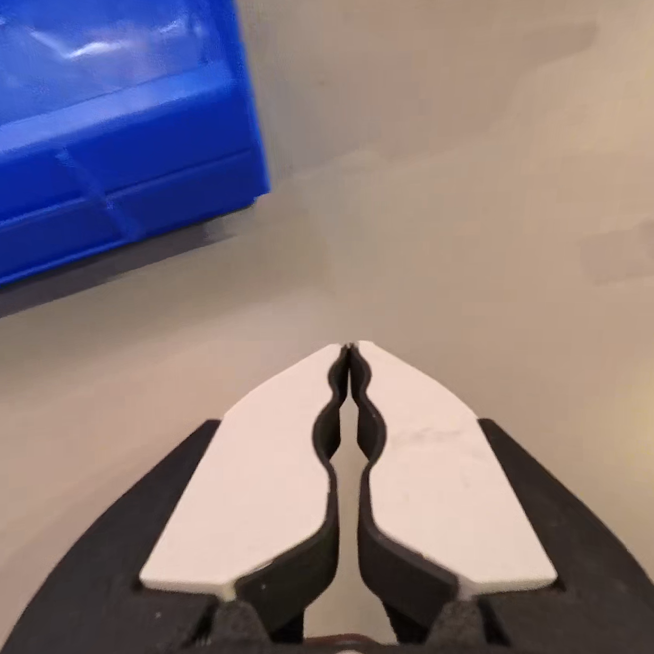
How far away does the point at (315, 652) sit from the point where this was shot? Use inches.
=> 1.8 in
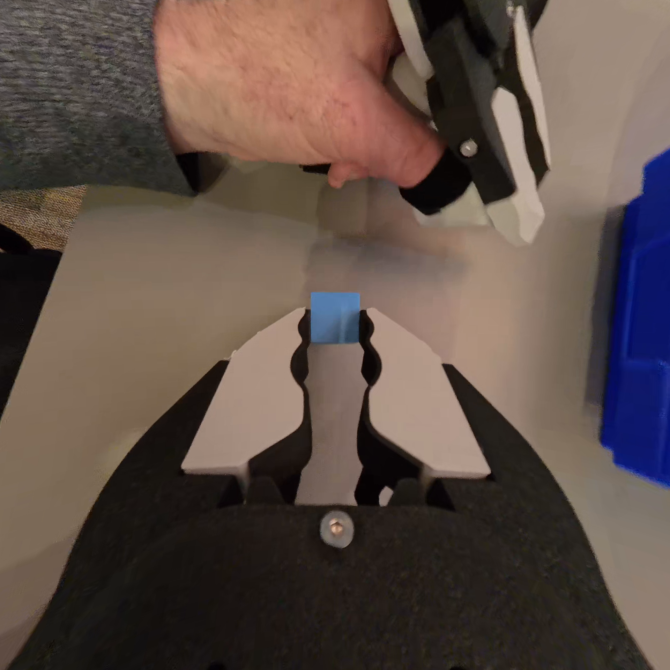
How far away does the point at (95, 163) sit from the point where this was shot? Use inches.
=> 5.7 in
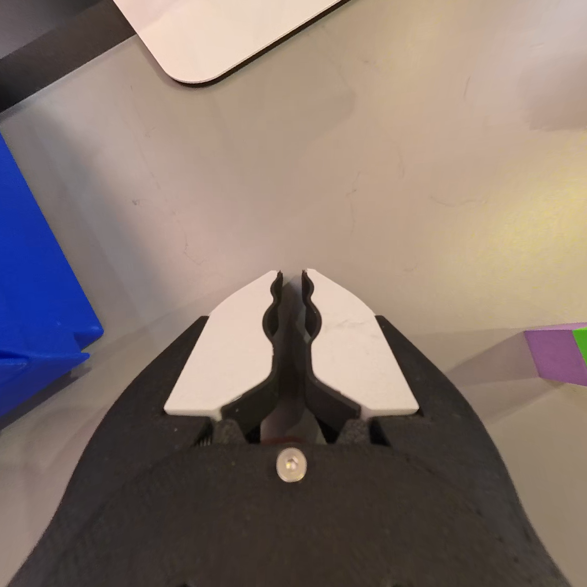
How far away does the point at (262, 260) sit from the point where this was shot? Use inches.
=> 5.9 in
